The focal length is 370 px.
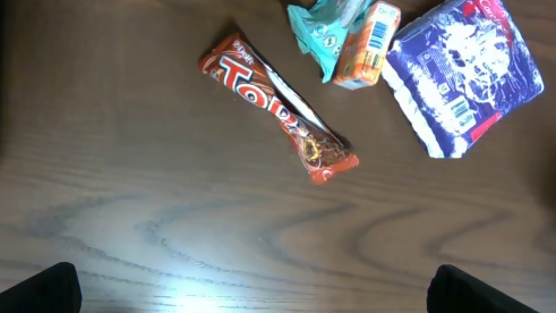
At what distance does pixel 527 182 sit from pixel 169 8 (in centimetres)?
44.2

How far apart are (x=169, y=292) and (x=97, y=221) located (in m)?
0.10

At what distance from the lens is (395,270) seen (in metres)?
0.41

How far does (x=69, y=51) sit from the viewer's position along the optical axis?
327mm

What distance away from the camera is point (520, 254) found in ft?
1.47

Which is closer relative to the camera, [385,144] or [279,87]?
[279,87]

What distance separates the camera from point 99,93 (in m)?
0.33

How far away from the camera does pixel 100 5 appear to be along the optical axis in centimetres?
33.2

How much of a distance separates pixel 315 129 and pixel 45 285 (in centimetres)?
29.9

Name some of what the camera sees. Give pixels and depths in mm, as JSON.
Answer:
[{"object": "chocolate bar", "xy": [281, 120], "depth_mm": 349}]

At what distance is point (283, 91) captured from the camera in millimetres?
361

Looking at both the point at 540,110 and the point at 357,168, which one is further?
the point at 540,110

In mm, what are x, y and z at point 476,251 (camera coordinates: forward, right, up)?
(433, 225, -108)

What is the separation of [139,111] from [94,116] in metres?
0.04

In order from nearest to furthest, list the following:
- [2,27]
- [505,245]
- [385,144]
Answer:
1. [2,27]
2. [385,144]
3. [505,245]

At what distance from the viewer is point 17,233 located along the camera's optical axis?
320mm

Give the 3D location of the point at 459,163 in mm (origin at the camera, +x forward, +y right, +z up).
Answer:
(425, 202, -8)

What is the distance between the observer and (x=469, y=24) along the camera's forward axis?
0.35m
